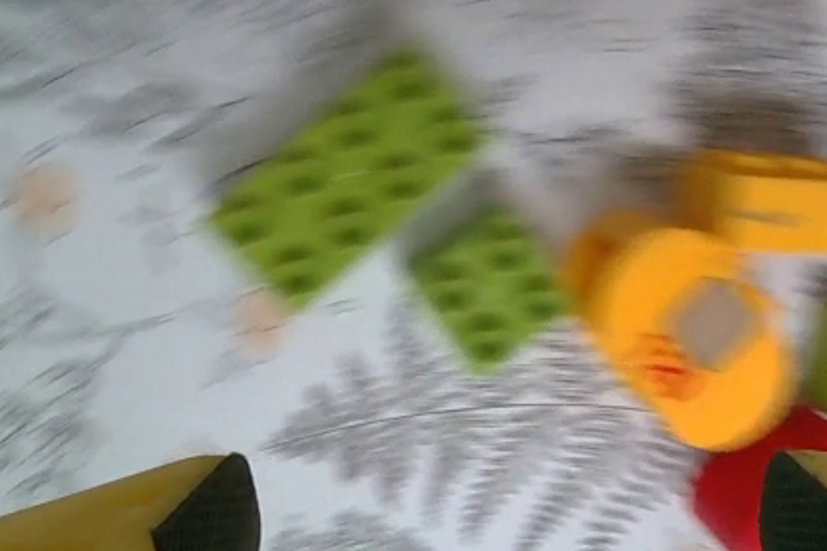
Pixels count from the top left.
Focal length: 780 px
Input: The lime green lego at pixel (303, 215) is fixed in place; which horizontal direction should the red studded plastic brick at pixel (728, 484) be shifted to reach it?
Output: left
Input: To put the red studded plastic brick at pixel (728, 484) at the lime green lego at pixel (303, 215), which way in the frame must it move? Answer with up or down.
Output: up
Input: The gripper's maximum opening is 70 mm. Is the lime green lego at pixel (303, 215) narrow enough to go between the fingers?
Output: yes
